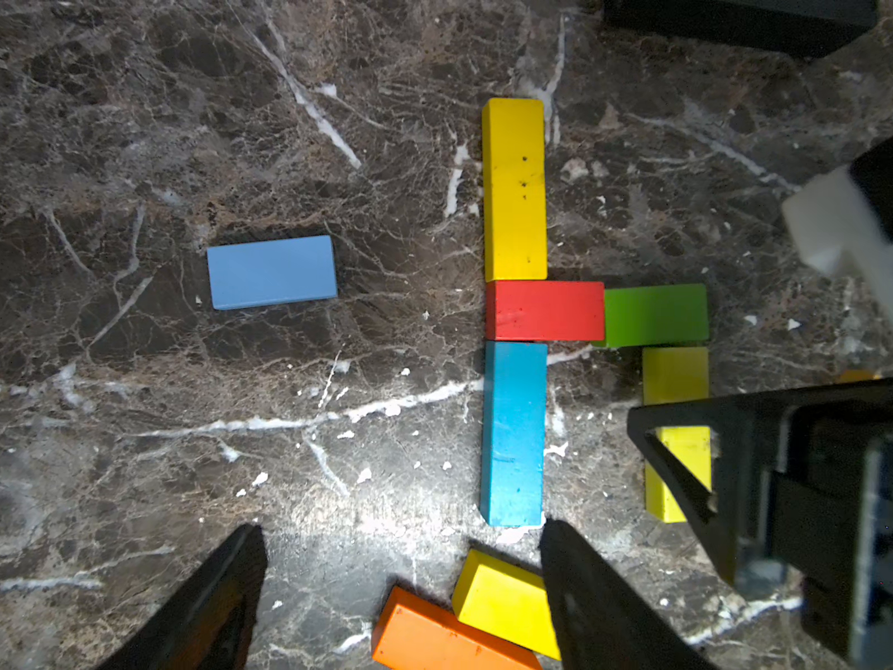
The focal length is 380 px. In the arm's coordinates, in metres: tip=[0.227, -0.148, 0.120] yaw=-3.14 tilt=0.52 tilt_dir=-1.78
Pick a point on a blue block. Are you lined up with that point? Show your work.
Blue block: pixel (281, 271)
Spot straight below the gripper: (374, 433)
Offset right in the picture: about -0.047 m
Offset up in the picture: about 0.079 m
Picture right, in the arm's axes = (cos(yaw), sin(yaw)) = (cos(-3.14), sin(-3.14)) = (-1.000, -0.002)
Picture up, in the arm's axes = (-sin(yaw), cos(yaw)) = (0.002, -1.000)
Move = offset right * picture right + offset up * picture up = -0.047 * (-1.000, -0.002) + 0.079 * (0.002, -1.000) = (0.047, -0.079) m
Target = tip + move = (0.227, -0.148) + (0.047, -0.079) = (0.274, -0.227) m
Distance to move = sqrt(0.047^2 + (-0.079)^2) = 0.092 m
Lined up (within 0.02 m)? 0.092 >= 0.02, so no
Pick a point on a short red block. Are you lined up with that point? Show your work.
Short red block: pixel (534, 310)
Spot straight below the gripper: (374, 433)
Offset right in the picture: about 0.082 m
Offset up in the picture: about 0.061 m
Picture right, in the arm's axes = (cos(yaw), sin(yaw)) = (cos(-3.14), sin(-3.14)) = (-1.000, -0.002)
Picture up, in the arm's axes = (-sin(yaw), cos(yaw)) = (0.002, -1.000)
Move = offset right * picture right + offset up * picture up = 0.082 * (-1.000, -0.002) + 0.061 * (0.002, -1.000) = (-0.082, -0.061) m
Target = tip + move = (0.227, -0.148) + (-0.082, -0.061) = (0.145, -0.209) m
Distance to move = sqrt((-0.082)^2 + (-0.061)^2) = 0.102 m
Lined up (within 0.02 m)? 0.102 >= 0.02, so no
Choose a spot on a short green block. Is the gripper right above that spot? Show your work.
Short green block: pixel (653, 315)
Spot straight below the gripper: (374, 433)
Offset right in the picture: about 0.149 m
Offset up in the picture: about 0.059 m
Picture right, in the arm's axes = (cos(yaw), sin(yaw)) = (cos(-3.14), sin(-3.14)) = (-1.000, -0.002)
Picture up, in the arm's axes = (-sin(yaw), cos(yaw)) = (0.002, -1.000)
Move = offset right * picture right + offset up * picture up = 0.149 * (-1.000, -0.002) + 0.059 * (0.002, -1.000) = (-0.149, -0.059) m
Target = tip + move = (0.227, -0.148) + (-0.149, -0.059) = (0.078, -0.207) m
Distance to move = sqrt((-0.149)^2 + (-0.059)^2) = 0.160 m
Lined up (within 0.02 m)? 0.160 >= 0.02, so no
